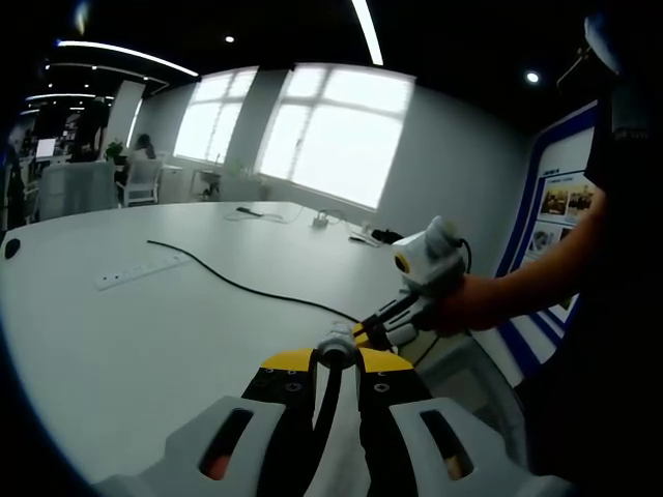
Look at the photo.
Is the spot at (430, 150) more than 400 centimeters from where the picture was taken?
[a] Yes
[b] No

b

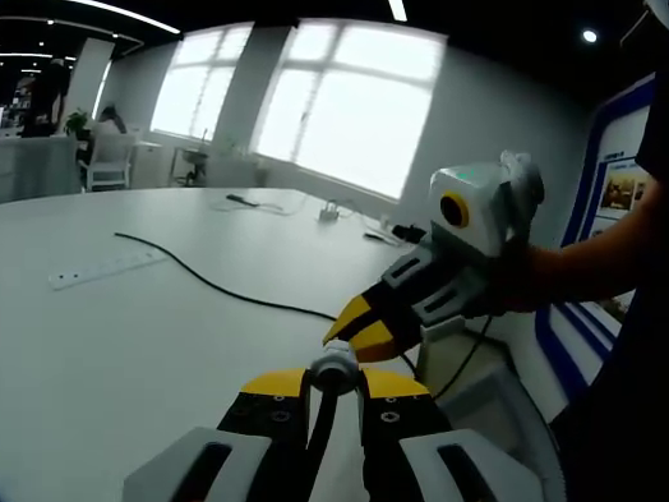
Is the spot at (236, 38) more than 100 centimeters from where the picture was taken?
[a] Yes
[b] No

a

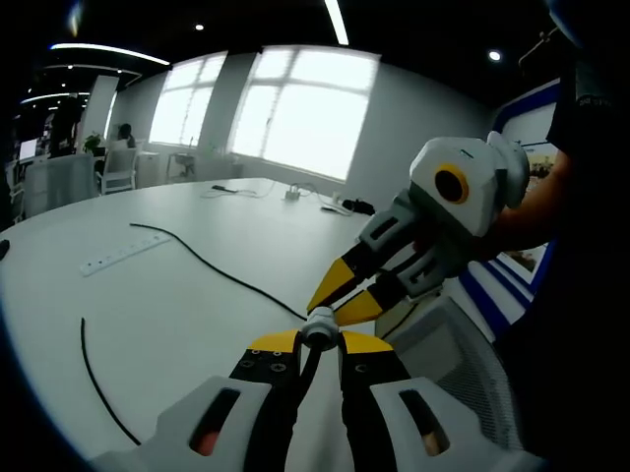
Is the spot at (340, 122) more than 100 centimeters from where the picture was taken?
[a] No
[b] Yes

b

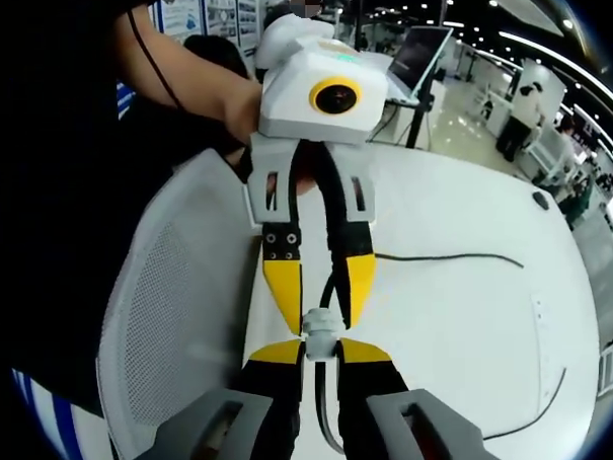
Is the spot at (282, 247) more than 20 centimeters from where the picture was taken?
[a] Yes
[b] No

b

